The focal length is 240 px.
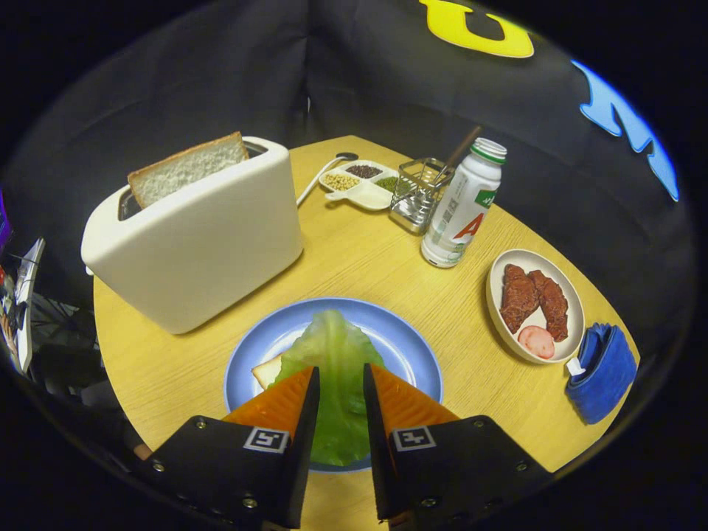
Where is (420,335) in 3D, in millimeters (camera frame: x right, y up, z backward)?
(65, -77, -213)

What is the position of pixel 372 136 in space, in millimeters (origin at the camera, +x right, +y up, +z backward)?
(63, 454, -628)

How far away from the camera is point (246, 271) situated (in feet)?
0.730

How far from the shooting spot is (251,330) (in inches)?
7.66

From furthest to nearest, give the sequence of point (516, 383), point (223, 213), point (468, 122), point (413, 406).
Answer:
1. point (468, 122)
2. point (516, 383)
3. point (223, 213)
4. point (413, 406)

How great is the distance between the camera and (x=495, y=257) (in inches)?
13.71

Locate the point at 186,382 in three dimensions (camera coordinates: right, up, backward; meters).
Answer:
(-0.182, -0.147, -0.178)

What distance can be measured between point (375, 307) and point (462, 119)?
21.38 inches

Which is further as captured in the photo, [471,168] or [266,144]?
[471,168]

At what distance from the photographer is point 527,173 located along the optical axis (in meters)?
0.397

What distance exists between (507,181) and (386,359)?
53.4 centimetres

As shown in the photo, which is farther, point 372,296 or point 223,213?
point 372,296

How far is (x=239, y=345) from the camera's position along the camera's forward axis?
18.5 centimetres

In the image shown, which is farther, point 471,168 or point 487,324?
point 487,324

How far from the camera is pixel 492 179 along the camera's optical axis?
20.3 cm

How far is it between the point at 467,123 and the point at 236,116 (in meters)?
0.685

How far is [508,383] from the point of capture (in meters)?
0.206

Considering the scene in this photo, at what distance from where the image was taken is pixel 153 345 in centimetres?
19.7

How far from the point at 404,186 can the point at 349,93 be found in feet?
1.736

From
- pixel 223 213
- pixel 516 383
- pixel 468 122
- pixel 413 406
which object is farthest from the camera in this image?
pixel 468 122

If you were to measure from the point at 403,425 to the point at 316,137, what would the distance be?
943mm

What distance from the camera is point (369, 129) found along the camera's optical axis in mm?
612

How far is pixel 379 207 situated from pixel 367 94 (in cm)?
48.9
